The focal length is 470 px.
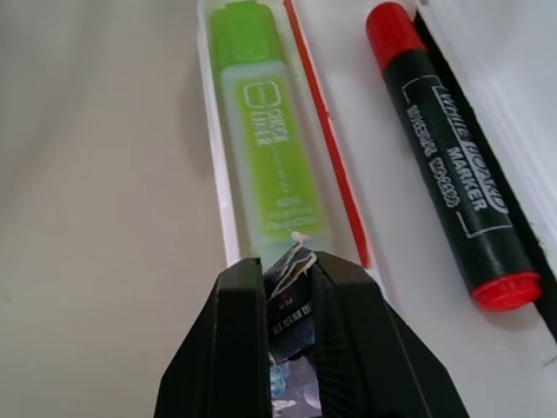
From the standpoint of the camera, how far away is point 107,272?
0.460 feet

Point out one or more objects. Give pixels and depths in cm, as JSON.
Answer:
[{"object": "pencil case", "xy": [231, 200], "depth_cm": 13.6}, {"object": "table", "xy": [57, 184], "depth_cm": 15.7}, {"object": "green highlighter", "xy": [274, 167], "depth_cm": 14.2}, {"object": "red marker", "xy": [449, 179], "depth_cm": 14.1}]

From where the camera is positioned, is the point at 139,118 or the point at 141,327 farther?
the point at 139,118

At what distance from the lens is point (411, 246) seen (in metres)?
0.143

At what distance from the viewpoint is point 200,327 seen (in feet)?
0.234

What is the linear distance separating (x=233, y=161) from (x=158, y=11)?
99 millimetres

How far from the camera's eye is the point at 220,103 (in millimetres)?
156

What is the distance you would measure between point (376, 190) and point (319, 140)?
0.080 feet

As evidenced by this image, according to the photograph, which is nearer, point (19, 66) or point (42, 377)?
point (42, 377)

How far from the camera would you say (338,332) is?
0.072m

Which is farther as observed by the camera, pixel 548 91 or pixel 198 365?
pixel 548 91

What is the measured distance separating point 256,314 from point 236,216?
66mm

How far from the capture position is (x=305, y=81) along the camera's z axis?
6.70 inches

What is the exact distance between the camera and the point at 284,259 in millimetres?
103

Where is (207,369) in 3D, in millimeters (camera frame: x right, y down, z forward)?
(-10, 22, 64)

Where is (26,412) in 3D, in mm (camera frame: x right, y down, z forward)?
(-68, 55, 118)

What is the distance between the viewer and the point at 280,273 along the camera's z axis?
96 mm

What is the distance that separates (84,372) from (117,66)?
120 millimetres
